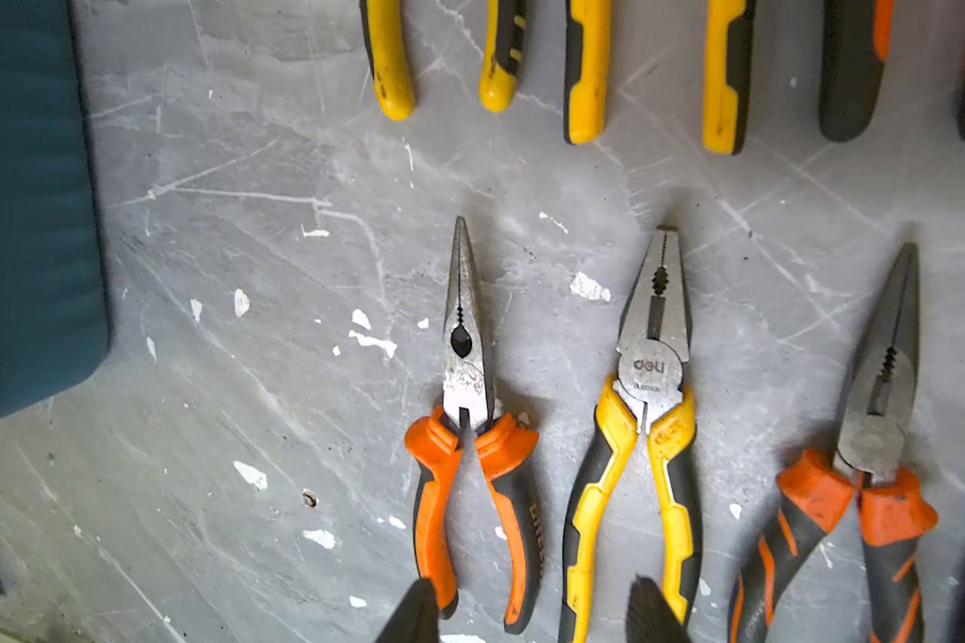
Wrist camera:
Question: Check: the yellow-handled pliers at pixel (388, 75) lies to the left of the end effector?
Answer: Yes.

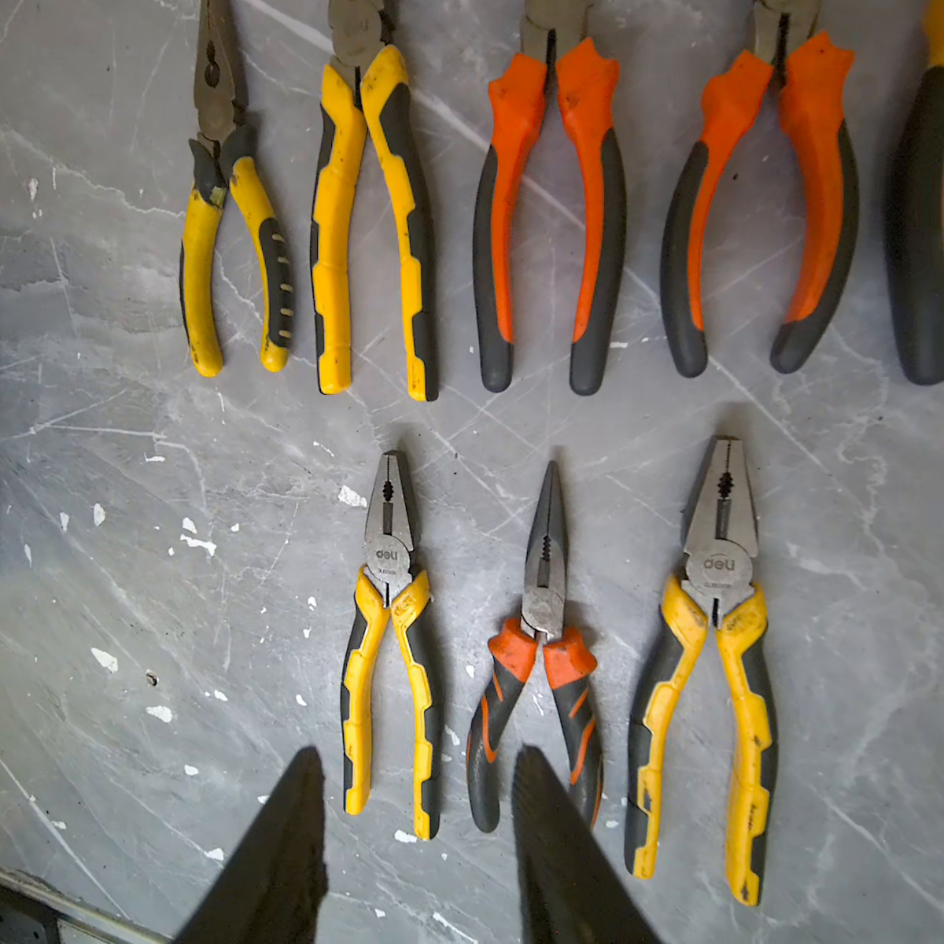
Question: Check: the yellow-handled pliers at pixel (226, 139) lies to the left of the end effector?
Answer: Yes.

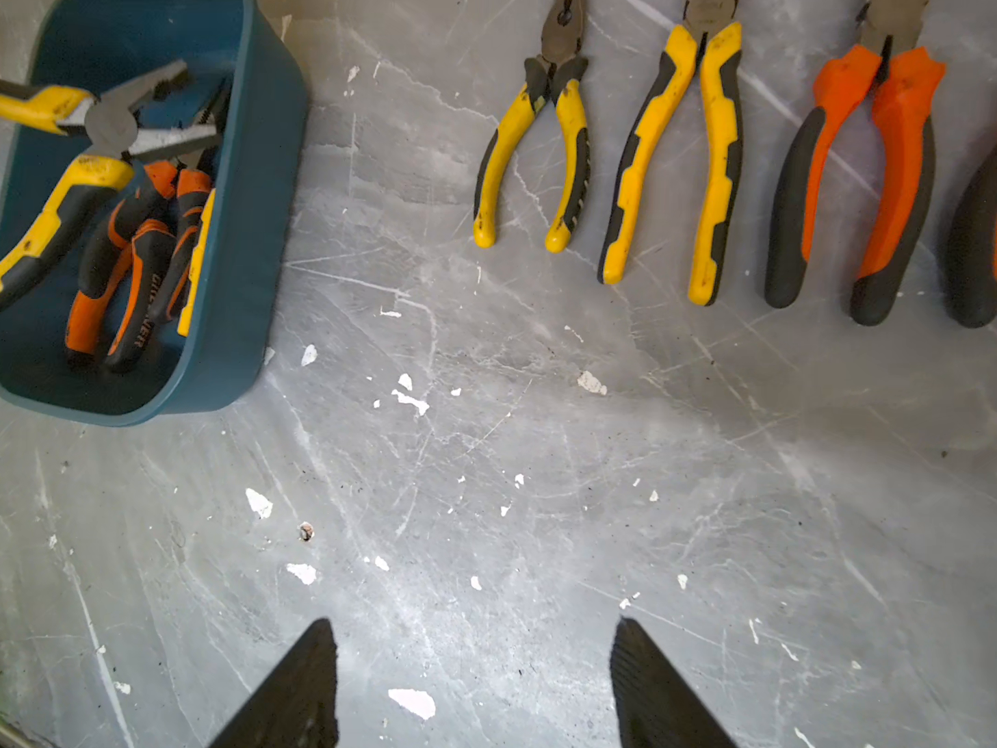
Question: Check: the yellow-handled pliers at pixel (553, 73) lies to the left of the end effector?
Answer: No.

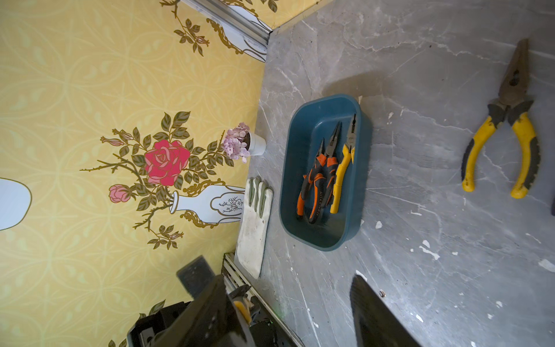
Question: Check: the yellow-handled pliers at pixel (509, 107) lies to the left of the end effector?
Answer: No.

